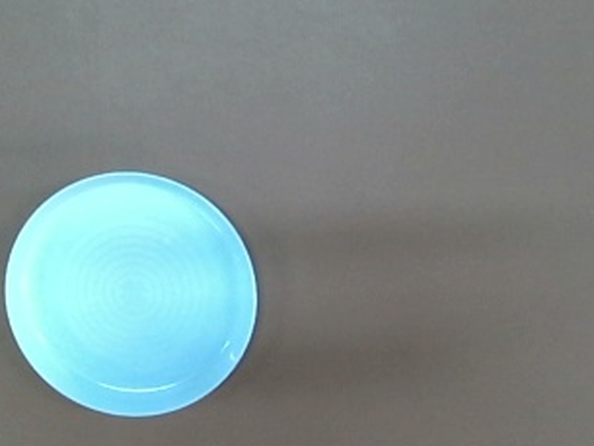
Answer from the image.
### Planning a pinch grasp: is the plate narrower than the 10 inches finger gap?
Yep.

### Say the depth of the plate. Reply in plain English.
Roughly 22.2 inches from the viewpoint.

